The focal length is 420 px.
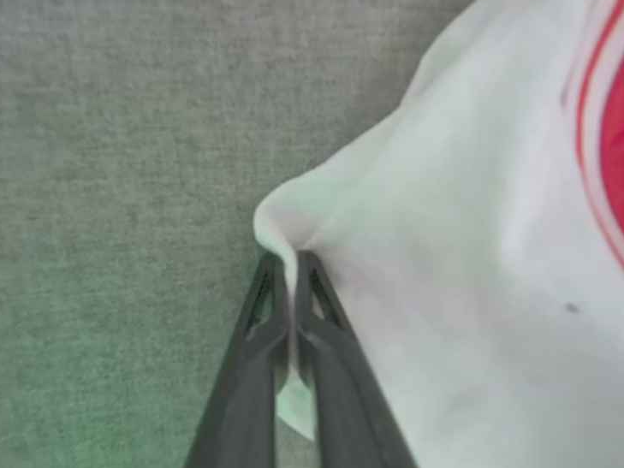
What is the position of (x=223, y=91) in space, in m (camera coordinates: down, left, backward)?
(-0.029, 0.018, -0.083)

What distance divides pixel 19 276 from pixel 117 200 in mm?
25

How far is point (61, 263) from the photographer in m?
0.084

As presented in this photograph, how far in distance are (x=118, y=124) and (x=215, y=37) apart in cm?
2.6

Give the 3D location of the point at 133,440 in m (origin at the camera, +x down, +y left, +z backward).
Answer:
(0.046, 0.040, -0.096)

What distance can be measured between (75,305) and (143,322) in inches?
0.56

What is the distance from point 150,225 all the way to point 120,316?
0.021 meters

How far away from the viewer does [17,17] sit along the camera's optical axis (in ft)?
0.236

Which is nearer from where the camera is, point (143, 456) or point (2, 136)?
point (2, 136)

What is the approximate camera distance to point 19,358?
0.087m

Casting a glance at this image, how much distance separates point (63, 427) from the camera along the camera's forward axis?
9.2cm

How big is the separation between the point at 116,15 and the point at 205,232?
4.6 centimetres

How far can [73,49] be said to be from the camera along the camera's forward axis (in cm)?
7.5

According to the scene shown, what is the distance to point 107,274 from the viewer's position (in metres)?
0.086

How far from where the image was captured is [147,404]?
94 mm

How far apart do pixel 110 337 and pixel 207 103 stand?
0.054m

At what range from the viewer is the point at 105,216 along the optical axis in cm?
8.4

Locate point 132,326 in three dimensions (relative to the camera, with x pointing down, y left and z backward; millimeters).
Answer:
(20, 38, -90)

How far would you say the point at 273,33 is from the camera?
0.083 metres
